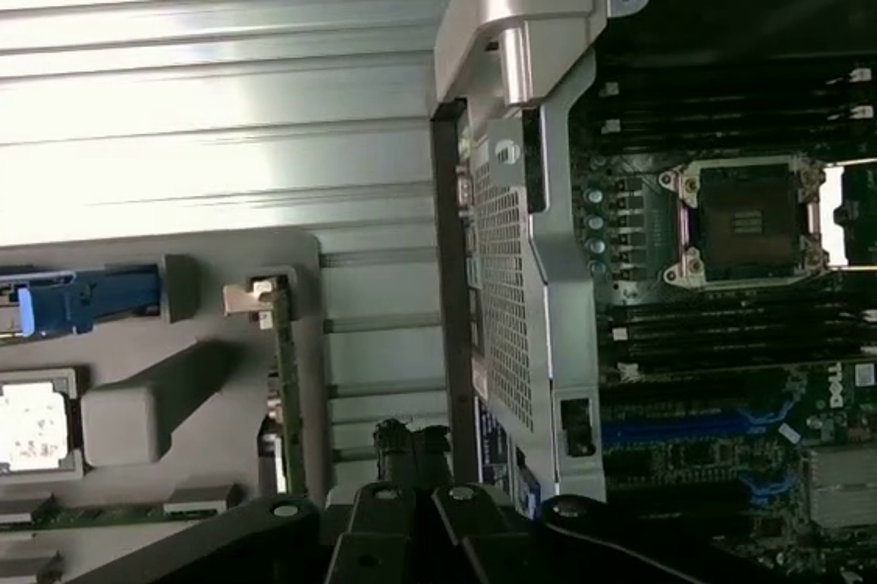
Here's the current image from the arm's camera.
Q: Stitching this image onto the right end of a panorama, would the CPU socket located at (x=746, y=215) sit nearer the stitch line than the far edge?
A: No
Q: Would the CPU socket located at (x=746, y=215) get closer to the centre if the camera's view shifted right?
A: Yes
